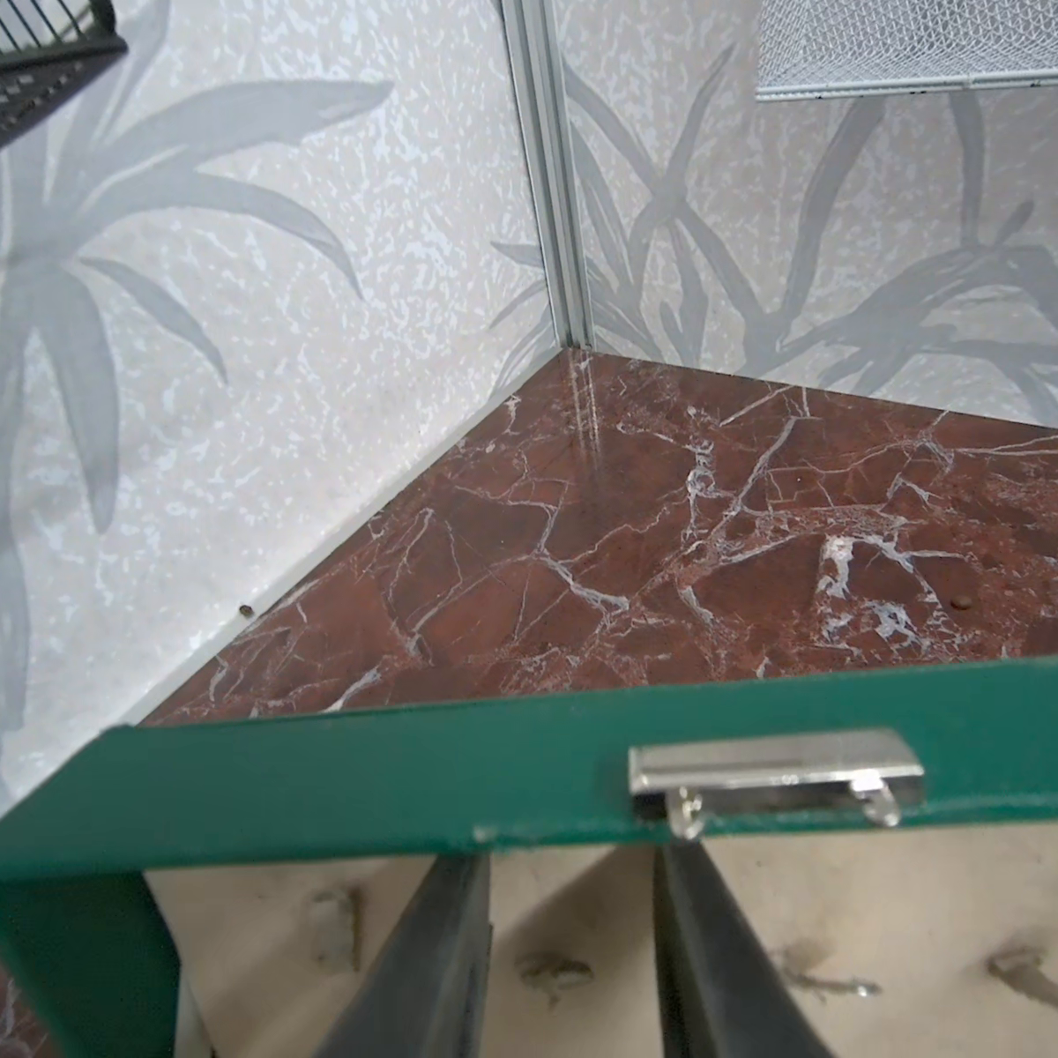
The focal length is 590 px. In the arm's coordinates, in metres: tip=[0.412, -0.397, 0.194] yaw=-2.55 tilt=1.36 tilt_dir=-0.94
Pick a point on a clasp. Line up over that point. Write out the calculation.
Clasp: pixel (776, 778)
Spot straight below the gripper: (568, 861)
Error right in the picture ~ 0.029 m
Error up in the picture ~ -0.006 m (measured in the arm's xy plane; from this camera angle, the point appears above the landing spot)
Picture right, in the arm's axes = (cos(yaw), sin(yaw)) = (cos(-2.55), sin(-2.55)) = (-0.830, -0.558)
Picture up, in the arm's axes = (-sin(yaw), cos(yaw)) = (0.558, -0.830)
Move = error right * picture right + error up * picture up = 0.029 * (-0.830, -0.558) + (-0.006) * (0.558, -0.830) = (-0.027, -0.011) m
Goal = tip + move = (0.412, -0.397) + (-0.027, -0.011) = (0.385, -0.408) m
Length of the move = sqrt((-0.027)**2 + (-0.011)**2) = 0.029 m
Lined up to begin with (within 0.02 m)? 0.029 >= 0.02, so no
